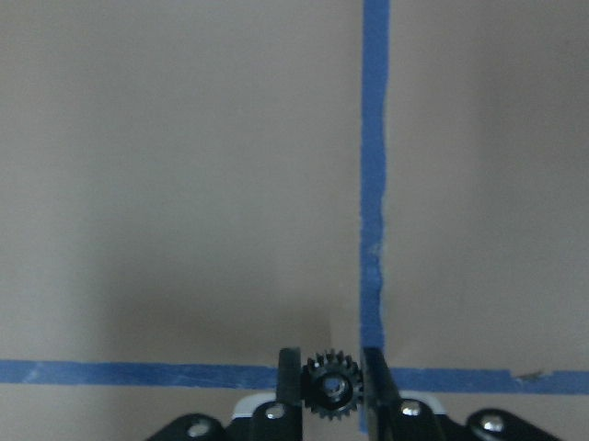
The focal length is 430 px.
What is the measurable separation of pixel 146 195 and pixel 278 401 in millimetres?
96

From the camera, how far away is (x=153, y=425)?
0.178 m

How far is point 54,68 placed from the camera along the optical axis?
0.167m

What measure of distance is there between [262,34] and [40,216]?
115mm

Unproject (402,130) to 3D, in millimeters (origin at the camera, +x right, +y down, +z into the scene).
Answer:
(40, -35, 163)

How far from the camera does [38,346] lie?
177mm

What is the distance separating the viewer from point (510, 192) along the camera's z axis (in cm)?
16.4

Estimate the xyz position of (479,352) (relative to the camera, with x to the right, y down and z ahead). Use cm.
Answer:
(7.3, 5.2, 17.0)

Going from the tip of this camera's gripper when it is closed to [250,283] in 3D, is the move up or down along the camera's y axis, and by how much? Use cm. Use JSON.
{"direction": "up", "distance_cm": 3.3}

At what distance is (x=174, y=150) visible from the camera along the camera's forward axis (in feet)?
0.550

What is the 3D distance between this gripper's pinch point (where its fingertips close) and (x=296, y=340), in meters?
0.020

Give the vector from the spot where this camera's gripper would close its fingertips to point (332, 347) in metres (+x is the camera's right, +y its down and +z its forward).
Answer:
(0.002, -0.007, 0.012)

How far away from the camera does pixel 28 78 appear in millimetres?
167

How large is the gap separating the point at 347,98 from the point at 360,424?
131mm

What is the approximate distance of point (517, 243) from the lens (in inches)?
6.53

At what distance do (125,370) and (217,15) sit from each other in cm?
14.7

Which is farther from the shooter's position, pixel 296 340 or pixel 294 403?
pixel 296 340

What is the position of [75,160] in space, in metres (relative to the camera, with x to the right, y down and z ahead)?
(-0.088, -0.025, 0.170)

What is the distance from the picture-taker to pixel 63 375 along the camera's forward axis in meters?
0.178

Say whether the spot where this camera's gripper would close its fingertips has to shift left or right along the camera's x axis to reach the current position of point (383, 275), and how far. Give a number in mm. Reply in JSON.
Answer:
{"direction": "right", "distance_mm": 22}

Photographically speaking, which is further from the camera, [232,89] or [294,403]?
[232,89]

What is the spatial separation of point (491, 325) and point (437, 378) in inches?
1.20

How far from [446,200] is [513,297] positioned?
47 mm

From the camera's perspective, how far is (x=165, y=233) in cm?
17.1

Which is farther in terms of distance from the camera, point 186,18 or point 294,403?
point 186,18
